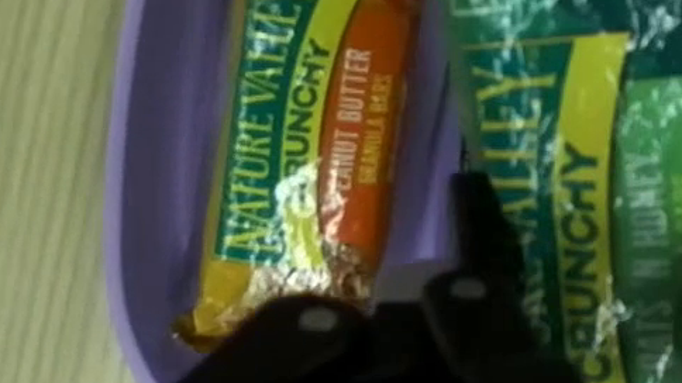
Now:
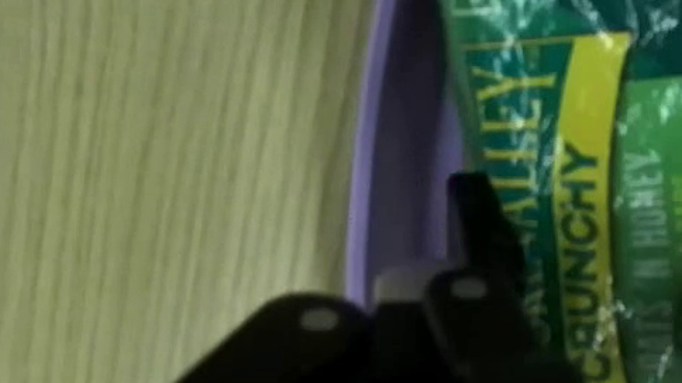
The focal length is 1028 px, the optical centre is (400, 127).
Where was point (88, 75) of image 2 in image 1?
out of view
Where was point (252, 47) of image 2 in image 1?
out of view
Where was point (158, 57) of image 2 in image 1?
out of view
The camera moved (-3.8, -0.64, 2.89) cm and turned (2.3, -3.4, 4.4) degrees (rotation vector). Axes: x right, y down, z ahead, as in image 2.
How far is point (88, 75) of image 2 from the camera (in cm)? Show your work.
Match in image 1: out of view, so can't triangulate
Estimated depth ≈ 20.8 cm
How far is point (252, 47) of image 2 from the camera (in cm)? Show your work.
Match in image 1: out of view, so can't triangulate
Estimated depth ≈ 21.3 cm
